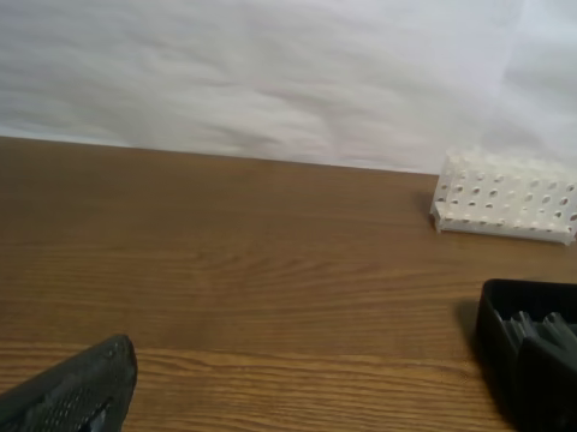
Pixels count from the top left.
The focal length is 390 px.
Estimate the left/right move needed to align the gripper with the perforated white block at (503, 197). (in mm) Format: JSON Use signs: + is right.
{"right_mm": 206}

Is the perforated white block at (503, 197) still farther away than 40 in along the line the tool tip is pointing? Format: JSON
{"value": false}

